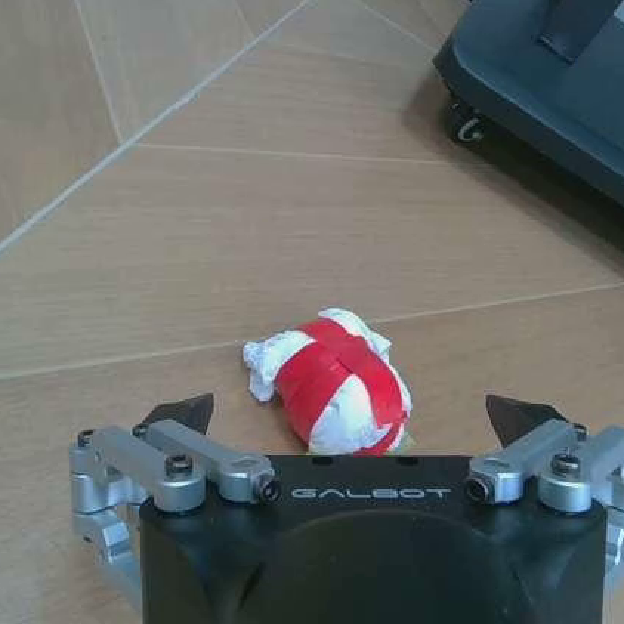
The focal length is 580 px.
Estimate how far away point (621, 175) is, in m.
0.434
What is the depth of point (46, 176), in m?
0.294
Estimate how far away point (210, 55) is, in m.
0.428
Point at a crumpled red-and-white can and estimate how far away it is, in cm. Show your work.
Pixel: (333, 382)
Opposite edges: (284, 411), (393, 365)
Size in the image = sqrt((393 - 284)**2 + (411 - 365)**2) = 118 px
True size ~ 5.2 cm
Distance from the camera = focal length * true size / size in the image = 580 * 5.2 / 118 = 25.6 cm
